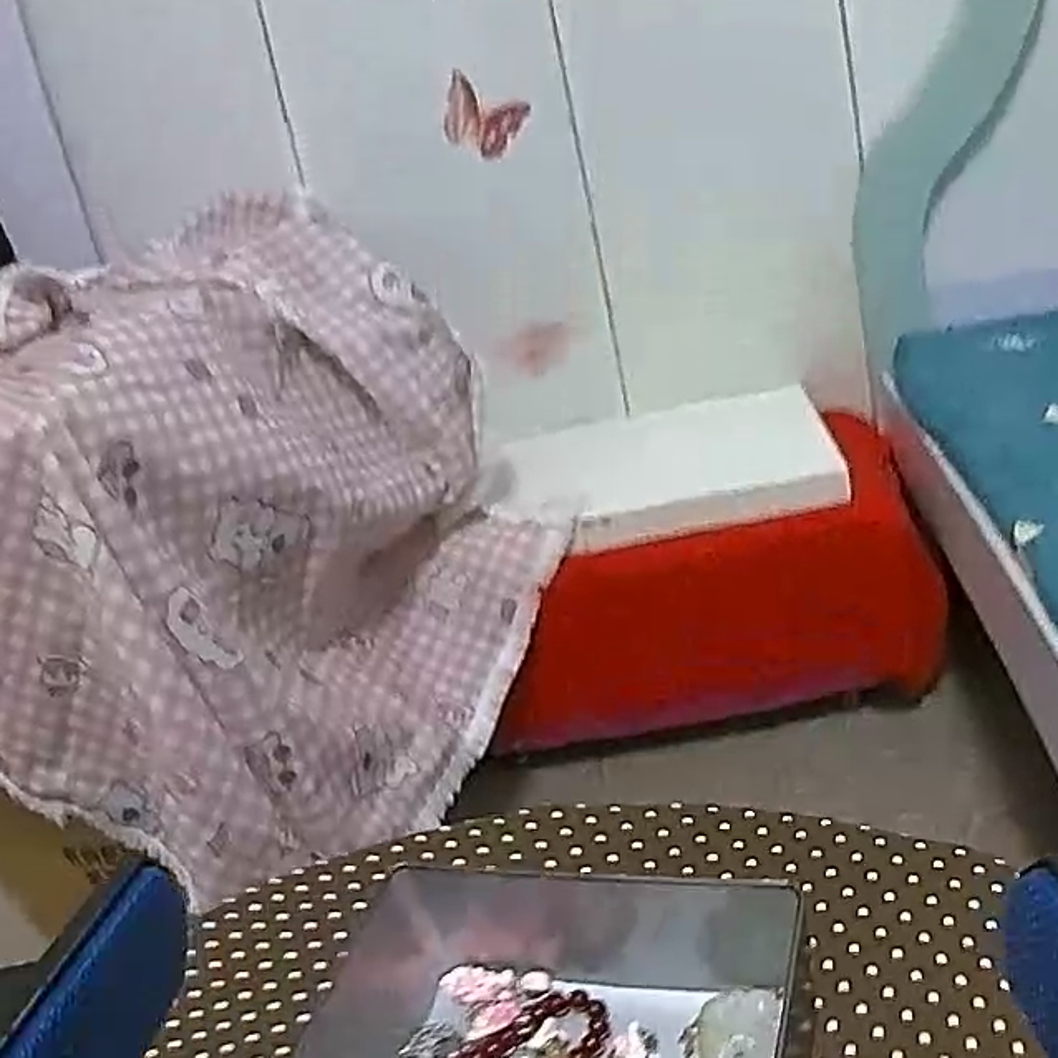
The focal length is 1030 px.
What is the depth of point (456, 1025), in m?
0.349
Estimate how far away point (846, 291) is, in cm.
146.0
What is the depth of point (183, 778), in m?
0.846
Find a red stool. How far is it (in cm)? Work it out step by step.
Position in the image: (828, 602)
Opposite edges: (543, 602), (927, 547)
Apparent size = sqrt((927 - 543)^2 + (602 - 547)^2) = 388 px
Actual size: about 50.7 cm
Distance from the camera = focal length * actual size / apparent size = 1030 * 50.7 / 388 = 134.6 cm
